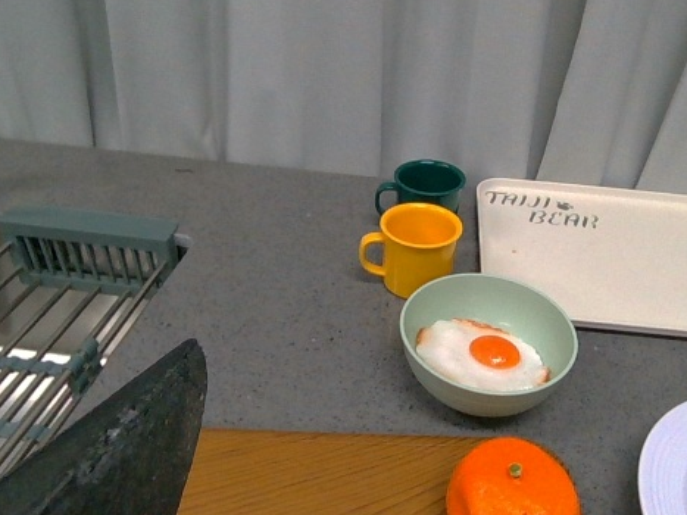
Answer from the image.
Prompt: Of the spot at pixel (x=419, y=384) and the spot at pixel (x=400, y=68), which is a longer way from the camera? Answer in a sentence.
Response: The more distant is the spot at pixel (x=400, y=68).

Prompt: Given the spot at pixel (x=328, y=467) and the spot at pixel (x=521, y=13), return the one closer to the camera. Answer in a sentence.
Response: The spot at pixel (x=328, y=467) is in front.

Prompt: i need the depth for the spot at pixel (x=0, y=159)
No need to be exact. Tell me briefly.
Response: 80 centimeters from the camera.

Prompt: depth from camera for the spot at pixel (x=137, y=2)
No need to be exact. Answer in a sentence.
Response: The depth is 69 centimeters.

Prompt: Let me know the depth of the spot at pixel (x=259, y=109). No need to be exact. Answer in a sentence.
Response: It's roughly 74 centimeters from the lens.

Prompt: How far do you reckon the spot at pixel (x=400, y=68) is from the spot at pixel (x=419, y=384)? No need to be exact. Tell me briefly.
Response: About 39 centimeters, straight-line.

